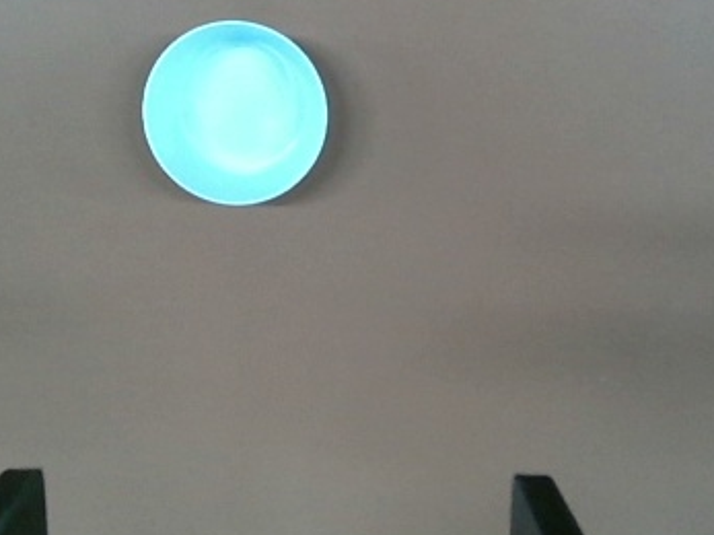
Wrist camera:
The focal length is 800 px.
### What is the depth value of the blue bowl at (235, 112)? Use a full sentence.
The camera sees the blue bowl at (235, 112) at a depth of 54cm.

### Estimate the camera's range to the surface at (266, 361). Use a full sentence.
The surface at (266, 361) lies at roughly 60cm from the camera.

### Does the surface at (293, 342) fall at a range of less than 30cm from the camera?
no

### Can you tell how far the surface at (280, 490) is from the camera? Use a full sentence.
The scene depth at the surface at (280, 490) is 63cm.

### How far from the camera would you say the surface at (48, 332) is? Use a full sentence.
The surface at (48, 332) sits 60cm from the camera.

